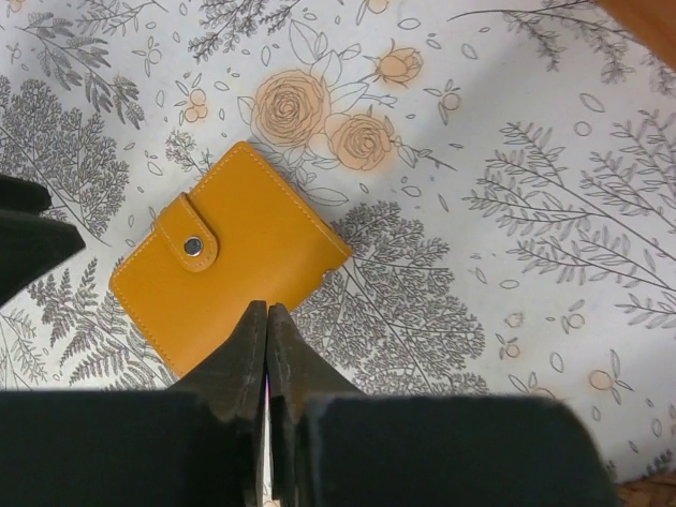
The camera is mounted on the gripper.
Question: lateral delta fingertips to the metal snap near column 194, row 243
[a] 0.04 m to the left
[b] 0.04 m to the right
Answer: [a]

Question: 0.03 m forward along the gripper axis — would that still leave it short of the orange cover near column 241, row 223?
[a] Yes
[b] No
Answer: [a]

Question: How far ahead of the fingertips, along the approach axis, is the metal snap near column 194, row 243?
[a] 0.25 m
[b] 0.16 m
[c] 0.07 m
[d] 0.10 m
Answer: [c]

